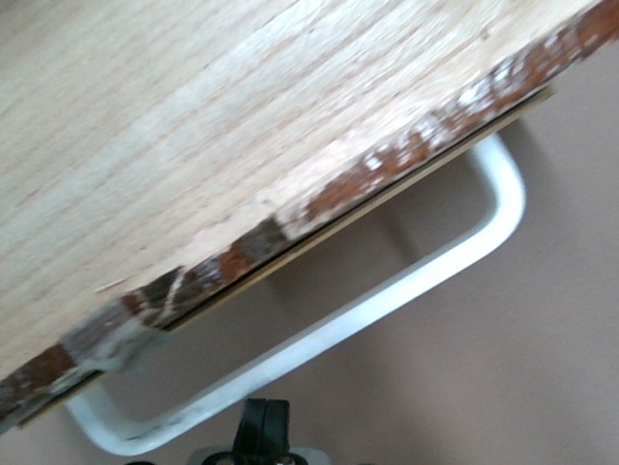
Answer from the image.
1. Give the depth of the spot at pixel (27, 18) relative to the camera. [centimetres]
Around 18.9 centimetres
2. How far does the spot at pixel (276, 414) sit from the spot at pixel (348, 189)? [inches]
Around 3.1 inches
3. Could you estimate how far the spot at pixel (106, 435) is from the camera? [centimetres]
Around 15.9 centimetres
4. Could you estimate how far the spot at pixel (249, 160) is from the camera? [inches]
Around 7.1 inches
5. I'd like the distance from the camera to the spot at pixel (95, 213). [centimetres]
Around 18.9 centimetres
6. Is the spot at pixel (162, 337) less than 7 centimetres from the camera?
Nope
